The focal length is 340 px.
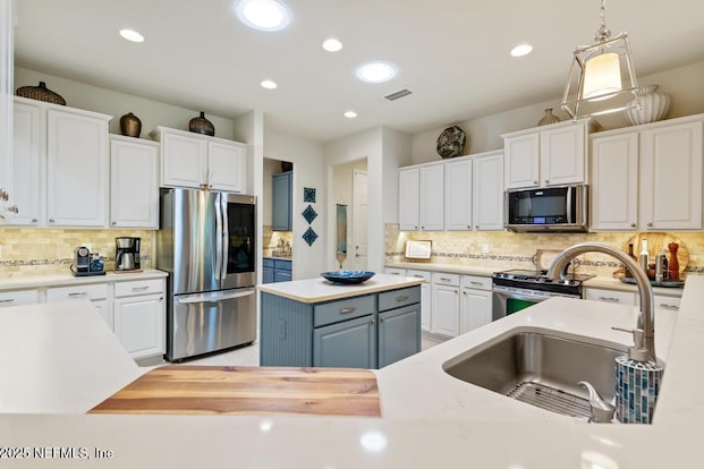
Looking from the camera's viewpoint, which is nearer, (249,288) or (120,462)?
(120,462)

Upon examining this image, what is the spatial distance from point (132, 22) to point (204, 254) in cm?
202

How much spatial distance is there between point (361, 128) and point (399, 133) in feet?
1.85

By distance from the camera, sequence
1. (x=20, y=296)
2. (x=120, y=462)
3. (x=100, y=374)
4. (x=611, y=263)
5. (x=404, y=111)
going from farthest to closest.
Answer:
(x=404, y=111)
(x=611, y=263)
(x=20, y=296)
(x=100, y=374)
(x=120, y=462)

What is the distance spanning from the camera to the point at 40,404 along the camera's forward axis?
75 cm

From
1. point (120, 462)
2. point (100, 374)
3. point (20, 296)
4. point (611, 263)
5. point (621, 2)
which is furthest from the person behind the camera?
point (611, 263)

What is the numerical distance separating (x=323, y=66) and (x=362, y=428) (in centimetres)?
308

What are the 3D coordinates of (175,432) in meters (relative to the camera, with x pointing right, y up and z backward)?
(-0.22, -0.25, -0.43)

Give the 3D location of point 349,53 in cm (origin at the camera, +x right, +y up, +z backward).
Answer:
(-2, 148, -276)

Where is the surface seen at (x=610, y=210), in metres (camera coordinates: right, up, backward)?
(2.36, 0.22, -3.12)

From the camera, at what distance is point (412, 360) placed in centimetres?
98

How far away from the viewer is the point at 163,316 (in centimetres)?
334

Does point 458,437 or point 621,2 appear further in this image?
point 621,2

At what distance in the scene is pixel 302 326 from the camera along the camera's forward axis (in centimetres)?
221

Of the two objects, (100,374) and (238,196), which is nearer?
(100,374)

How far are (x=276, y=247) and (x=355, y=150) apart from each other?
7.28ft

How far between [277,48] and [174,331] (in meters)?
2.77

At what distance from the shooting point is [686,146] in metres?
2.74

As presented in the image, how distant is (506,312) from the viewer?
136 inches

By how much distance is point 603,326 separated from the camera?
1.38 meters

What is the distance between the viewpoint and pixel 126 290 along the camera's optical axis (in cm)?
312

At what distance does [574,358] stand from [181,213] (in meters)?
3.30

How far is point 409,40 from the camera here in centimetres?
257
